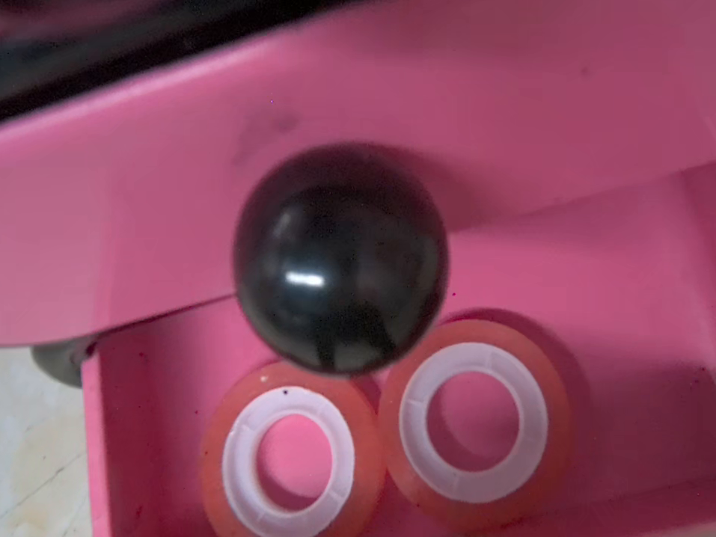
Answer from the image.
If the arm reached for the image centre instead of the bottom drawer at (650, 283), which way would it be off from the bottom drawer at (650, 283), left or right?
=> Left
Were the photo reflected across its horizontal midline, where would the bottom drawer at (650, 283) end up, left or right?
=> Right
